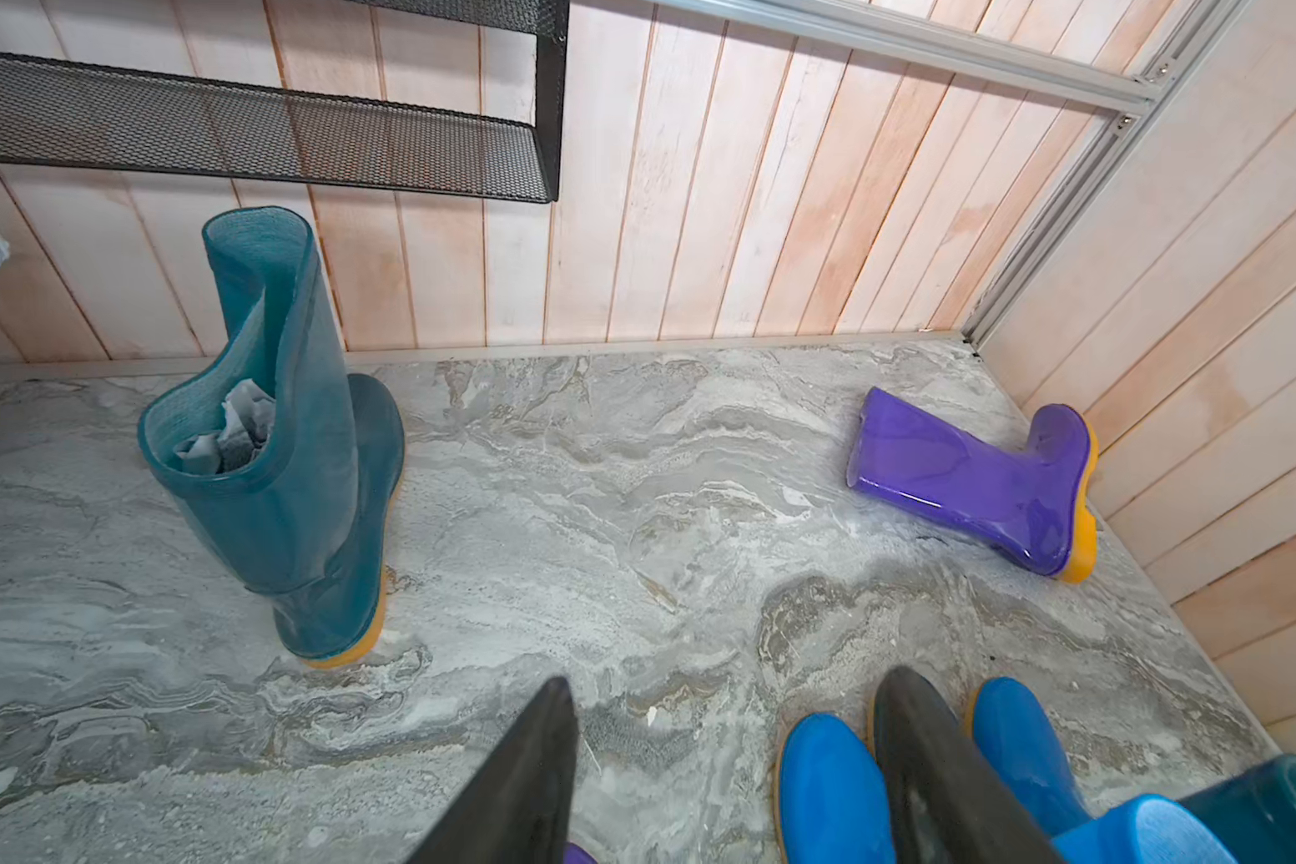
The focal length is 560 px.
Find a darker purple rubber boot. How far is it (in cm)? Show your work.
Pixel: (1007, 497)
Edge pixels: (858, 441), (1085, 498)
Span in the image = sqrt((1085 - 858)^2 + (498 - 441)^2) = 234 px
Actual span: about 26.3 cm
Depth = focal length * actual span / span in the image = 560 * 26.3 / 234 = 62.9 cm
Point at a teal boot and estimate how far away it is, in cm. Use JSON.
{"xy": [289, 517], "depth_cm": 25.3}
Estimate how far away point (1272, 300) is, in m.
0.616
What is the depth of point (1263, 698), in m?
0.646
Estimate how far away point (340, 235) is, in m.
0.496
